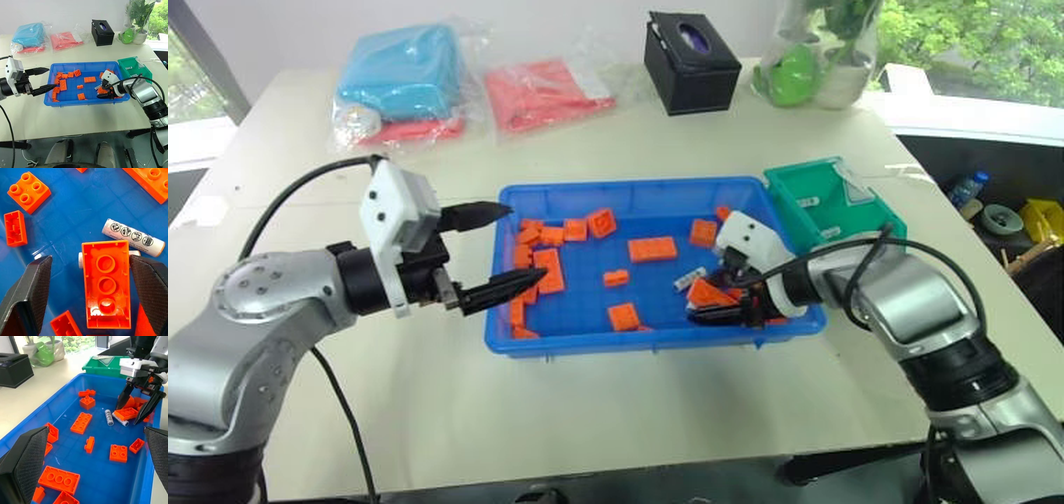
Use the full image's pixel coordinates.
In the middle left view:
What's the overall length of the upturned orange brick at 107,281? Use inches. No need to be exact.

approximately 2 inches

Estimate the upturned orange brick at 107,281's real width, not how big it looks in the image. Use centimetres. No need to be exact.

approximately 3 centimetres

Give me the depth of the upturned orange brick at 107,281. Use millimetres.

approximately 96 millimetres

